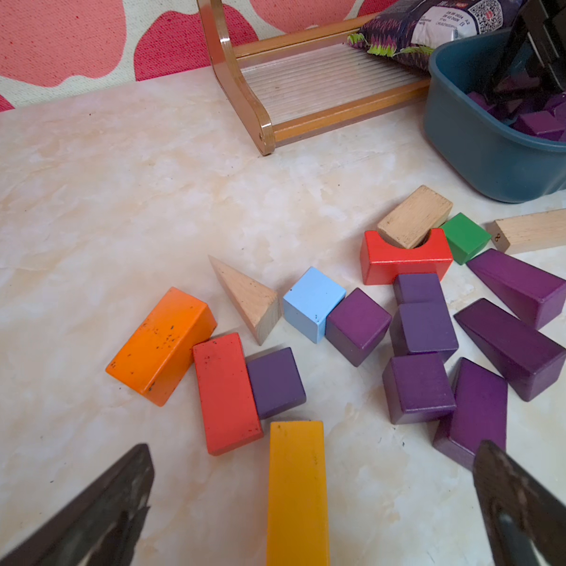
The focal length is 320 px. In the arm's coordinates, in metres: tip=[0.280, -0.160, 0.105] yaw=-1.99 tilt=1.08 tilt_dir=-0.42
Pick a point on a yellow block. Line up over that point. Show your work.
Yellow block: at (298, 489)
Going straight down, the gripper lands at: (310, 478)
Error right in the image ≈ -0.006 m
Error up in the image ≈ -0.004 m
Image right, in the arm's axes = (cos(yaw), sin(yaw)) = (cos(-1.99), sin(-1.99)) = (-0.407, -0.913)
Image up, in the arm's axes = (-sin(yaw), cos(yaw)) = (0.913, -0.407)
Move = error right * image right + error up * image up = -0.006 * (-0.407, -0.913) + (-0.004) * (0.913, -0.407) = (-0.001, 0.007) m
New position = tip + move = (0.280, -0.160) + (-0.001, 0.007) = (0.279, -0.153) m
Distance to move = sqrt((-0.001)^2 + 0.007^2) = 0.007 m
Lined up to begin with (within 0.02 m)? 0.007 < 0.02, so yes
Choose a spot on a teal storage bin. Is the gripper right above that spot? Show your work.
Teal storage bin: at (548, 166)
Going straight down, the gripper lands at: (310, 478)
Error right in the image ≈ 0.182 m
Error up in the image ≈ 0.187 m
Image right, in the arm's axes = (cos(yaw), sin(yaw)) = (cos(-1.99), sin(-1.99)) = (-0.407, -0.913)
Image up, in the arm's axes = (-sin(yaw), cos(yaw)) = (0.913, -0.407)
Move = error right * image right + error up * image up = 0.182 * (-0.407, -0.913) + 0.187 * (0.913, -0.407) = (0.097, -0.242) m
New position = tip + move = (0.280, -0.160) + (0.097, -0.242) = (0.377, -0.402) m
Distance to move = sqrt(0.097^2 + (-0.242)^2) = 0.261 m
Lined up (within 0.02 m)? 0.261 >= 0.02, so no
